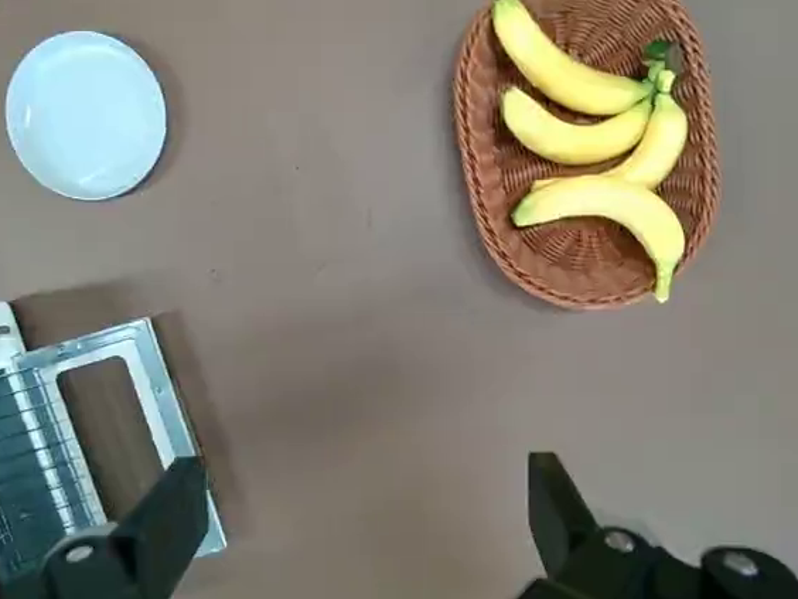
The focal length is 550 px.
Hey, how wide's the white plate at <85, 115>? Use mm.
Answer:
183
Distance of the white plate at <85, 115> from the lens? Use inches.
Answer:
24.5
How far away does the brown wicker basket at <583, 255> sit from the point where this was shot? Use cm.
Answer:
59.7
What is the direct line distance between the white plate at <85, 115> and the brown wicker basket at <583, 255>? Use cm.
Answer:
58.3
